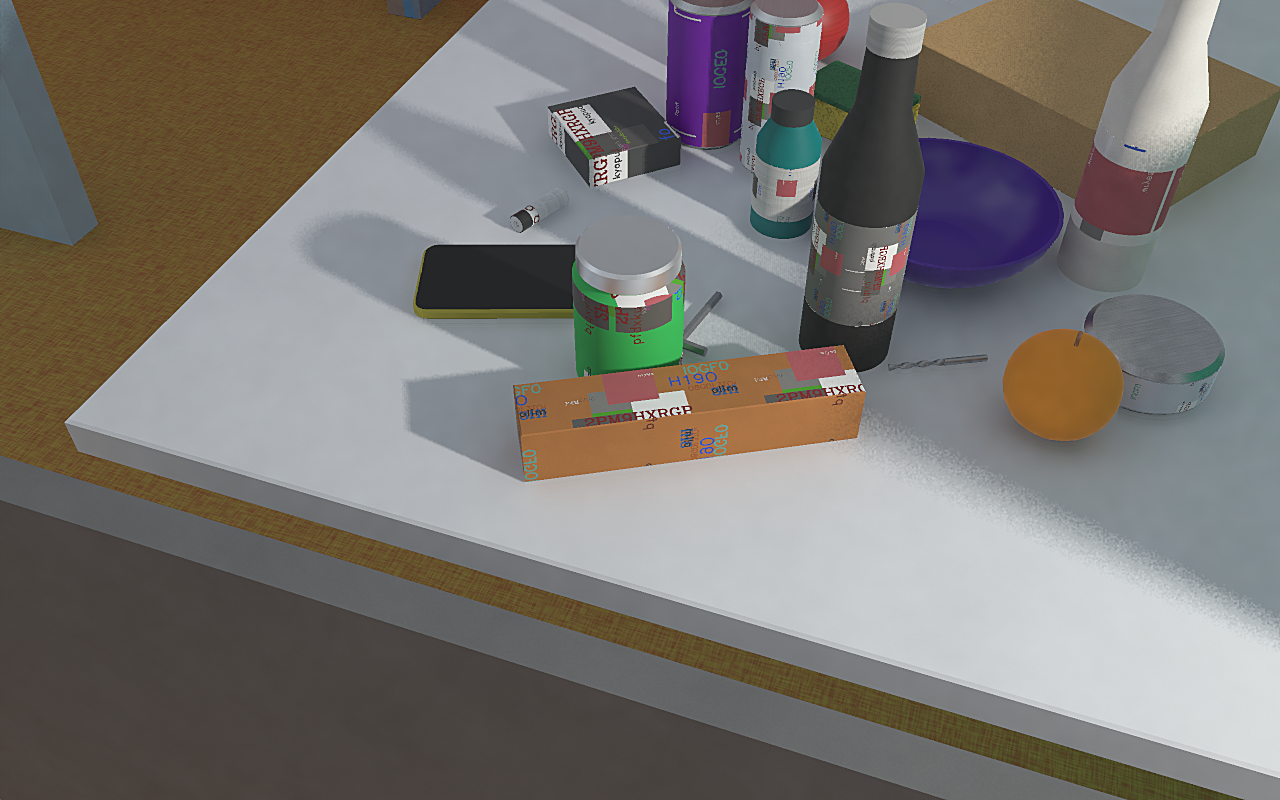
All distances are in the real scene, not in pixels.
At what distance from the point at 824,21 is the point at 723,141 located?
162 mm

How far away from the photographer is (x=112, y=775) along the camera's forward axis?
2.149 ft

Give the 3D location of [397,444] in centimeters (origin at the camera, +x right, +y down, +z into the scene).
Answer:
(-14.8, 2.7, 71.0)

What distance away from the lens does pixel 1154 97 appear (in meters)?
0.721

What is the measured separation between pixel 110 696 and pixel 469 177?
0.489 m

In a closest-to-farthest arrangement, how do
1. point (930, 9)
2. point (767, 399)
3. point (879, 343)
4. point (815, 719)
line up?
point (815, 719) → point (767, 399) → point (879, 343) → point (930, 9)

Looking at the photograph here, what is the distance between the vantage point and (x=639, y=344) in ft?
2.282

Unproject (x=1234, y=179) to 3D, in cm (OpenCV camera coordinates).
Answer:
(47.1, -17.5, 92.2)

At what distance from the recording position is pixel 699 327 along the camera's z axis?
79.0cm

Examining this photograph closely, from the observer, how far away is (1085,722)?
0.579 metres

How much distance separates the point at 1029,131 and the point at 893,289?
0.908 feet

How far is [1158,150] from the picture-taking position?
2.425 ft

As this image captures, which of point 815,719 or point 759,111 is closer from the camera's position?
point 815,719

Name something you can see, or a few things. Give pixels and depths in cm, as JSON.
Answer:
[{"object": "bottle", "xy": [868, 199], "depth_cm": 66.5}, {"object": "box", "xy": [1060, 86], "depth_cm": 90.5}]

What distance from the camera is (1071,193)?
90.0 cm

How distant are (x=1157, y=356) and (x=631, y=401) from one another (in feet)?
1.075

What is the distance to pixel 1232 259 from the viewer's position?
2.779 feet

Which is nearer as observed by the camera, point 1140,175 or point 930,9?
point 1140,175
